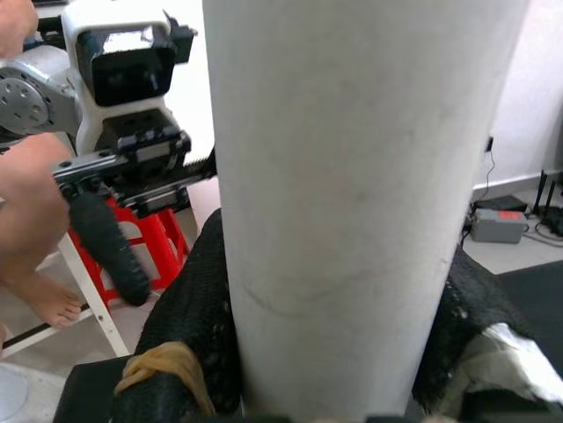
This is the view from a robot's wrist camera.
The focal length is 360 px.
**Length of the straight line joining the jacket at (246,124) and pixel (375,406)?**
no jacket visible

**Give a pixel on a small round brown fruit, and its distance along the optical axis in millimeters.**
small round brown fruit not visible

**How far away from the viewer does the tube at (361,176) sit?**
49 millimetres

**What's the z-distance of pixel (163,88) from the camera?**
196 millimetres

